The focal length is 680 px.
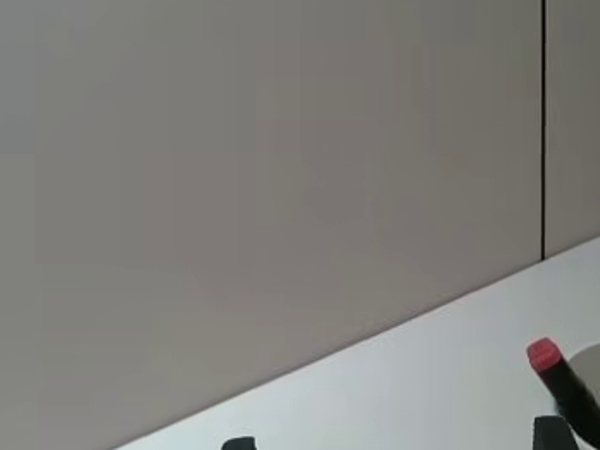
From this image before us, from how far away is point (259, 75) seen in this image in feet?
1.386

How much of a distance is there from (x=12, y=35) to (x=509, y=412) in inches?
14.47

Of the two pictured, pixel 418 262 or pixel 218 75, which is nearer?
pixel 218 75

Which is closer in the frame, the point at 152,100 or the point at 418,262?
the point at 152,100

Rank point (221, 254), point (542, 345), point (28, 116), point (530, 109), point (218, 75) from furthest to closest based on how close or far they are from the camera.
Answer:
point (530, 109) → point (221, 254) → point (218, 75) → point (28, 116) → point (542, 345)

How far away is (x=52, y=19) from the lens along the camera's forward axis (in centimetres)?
36.4

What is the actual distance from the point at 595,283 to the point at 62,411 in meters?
0.417

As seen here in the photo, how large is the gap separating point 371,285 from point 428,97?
0.147 m

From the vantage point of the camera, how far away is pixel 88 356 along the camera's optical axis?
1.427 ft

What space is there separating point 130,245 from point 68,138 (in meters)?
0.074

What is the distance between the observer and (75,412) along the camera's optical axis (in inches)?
17.45

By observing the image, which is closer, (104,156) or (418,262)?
(104,156)

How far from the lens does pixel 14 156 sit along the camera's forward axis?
37.8 cm

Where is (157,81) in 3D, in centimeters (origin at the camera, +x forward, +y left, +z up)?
(39.7, 8.0, 8.2)

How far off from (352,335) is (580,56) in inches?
11.42

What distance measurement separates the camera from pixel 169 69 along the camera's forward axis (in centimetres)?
39.8

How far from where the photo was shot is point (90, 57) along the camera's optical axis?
37.8 cm

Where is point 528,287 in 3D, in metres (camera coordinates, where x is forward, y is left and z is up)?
(0.557, -0.192, -0.052)

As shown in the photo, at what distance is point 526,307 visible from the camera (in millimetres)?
534

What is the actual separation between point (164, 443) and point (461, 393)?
20.1 centimetres

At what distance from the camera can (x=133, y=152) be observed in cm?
40.6

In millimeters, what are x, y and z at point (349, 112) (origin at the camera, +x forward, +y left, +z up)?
(459, -34, 76)

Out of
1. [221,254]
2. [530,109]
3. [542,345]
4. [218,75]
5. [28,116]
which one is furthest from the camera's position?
[530,109]
